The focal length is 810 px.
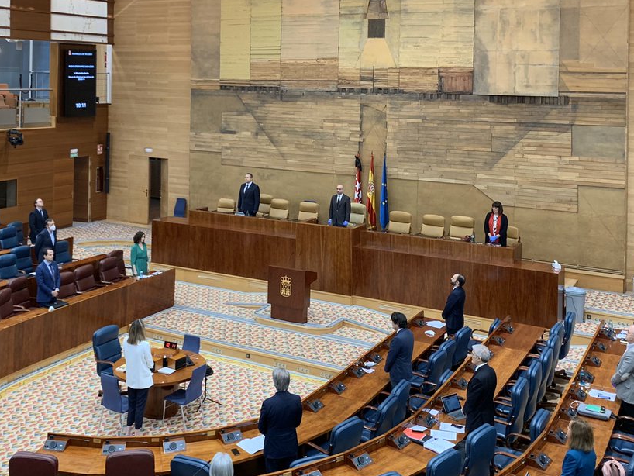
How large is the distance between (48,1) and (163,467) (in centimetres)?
1501

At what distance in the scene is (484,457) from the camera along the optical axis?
666cm

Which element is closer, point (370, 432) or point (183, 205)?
point (370, 432)

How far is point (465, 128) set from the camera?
16.5m

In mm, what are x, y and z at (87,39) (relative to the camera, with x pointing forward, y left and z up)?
(20343, 5810, 5026)

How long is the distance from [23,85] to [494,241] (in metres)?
13.1

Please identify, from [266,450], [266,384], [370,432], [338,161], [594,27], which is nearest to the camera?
[266,450]

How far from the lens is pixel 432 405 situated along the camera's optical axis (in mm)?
8028

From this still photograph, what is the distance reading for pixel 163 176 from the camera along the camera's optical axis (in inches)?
816

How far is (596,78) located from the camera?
1517 centimetres

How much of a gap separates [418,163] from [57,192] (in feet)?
29.8

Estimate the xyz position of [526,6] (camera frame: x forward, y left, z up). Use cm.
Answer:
(1560, -399, 440)

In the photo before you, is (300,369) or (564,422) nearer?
(564,422)

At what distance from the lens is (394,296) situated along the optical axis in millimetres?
14551

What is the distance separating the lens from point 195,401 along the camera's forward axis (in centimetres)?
1014

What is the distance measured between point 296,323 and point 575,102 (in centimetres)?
683

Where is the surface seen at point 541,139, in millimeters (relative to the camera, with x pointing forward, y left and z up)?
(15765, -4303, 1883)

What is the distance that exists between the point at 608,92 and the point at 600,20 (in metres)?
1.32

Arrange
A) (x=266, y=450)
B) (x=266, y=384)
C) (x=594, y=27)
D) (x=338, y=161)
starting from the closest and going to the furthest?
(x=266, y=450) < (x=266, y=384) < (x=594, y=27) < (x=338, y=161)

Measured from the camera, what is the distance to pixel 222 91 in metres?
19.3

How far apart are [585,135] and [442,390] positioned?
8.57 meters

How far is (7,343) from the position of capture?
10274 mm

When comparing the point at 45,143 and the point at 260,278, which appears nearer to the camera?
the point at 260,278
